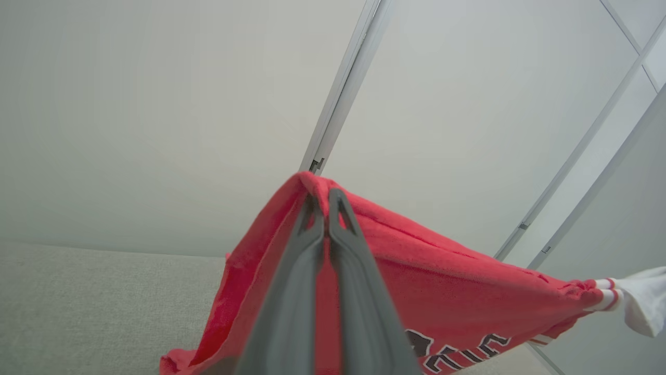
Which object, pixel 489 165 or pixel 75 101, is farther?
pixel 489 165

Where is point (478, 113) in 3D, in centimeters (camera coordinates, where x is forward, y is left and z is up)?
(78.2, -46.3, 21.3)

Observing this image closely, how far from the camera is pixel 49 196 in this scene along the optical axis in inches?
20.41

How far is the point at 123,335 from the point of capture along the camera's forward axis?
0.265 metres

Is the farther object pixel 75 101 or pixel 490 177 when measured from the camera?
pixel 490 177

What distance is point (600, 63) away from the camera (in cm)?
86.8

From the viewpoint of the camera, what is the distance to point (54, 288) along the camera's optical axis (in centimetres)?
28.2

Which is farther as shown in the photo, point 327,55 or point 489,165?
point 489,165

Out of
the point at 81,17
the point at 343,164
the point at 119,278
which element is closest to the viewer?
the point at 119,278

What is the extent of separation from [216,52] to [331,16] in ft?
0.834

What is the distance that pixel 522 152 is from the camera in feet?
3.032

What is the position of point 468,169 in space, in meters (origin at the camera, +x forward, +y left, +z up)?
(0.871, -0.477, 0.043)

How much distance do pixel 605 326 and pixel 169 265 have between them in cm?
129.0

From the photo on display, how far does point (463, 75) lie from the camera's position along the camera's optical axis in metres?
0.707

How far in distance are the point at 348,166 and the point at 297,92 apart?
248mm

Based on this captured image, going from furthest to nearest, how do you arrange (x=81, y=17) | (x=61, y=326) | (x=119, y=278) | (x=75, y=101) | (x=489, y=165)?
(x=489, y=165)
(x=75, y=101)
(x=81, y=17)
(x=119, y=278)
(x=61, y=326)

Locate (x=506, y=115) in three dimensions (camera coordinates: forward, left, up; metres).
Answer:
(0.824, -0.584, 0.218)

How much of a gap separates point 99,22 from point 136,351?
53.5cm

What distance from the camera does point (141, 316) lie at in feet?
0.957

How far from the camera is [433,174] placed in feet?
2.734

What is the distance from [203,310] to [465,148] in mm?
837

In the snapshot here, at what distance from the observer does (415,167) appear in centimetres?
80.0

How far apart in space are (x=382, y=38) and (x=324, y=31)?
0.472 feet
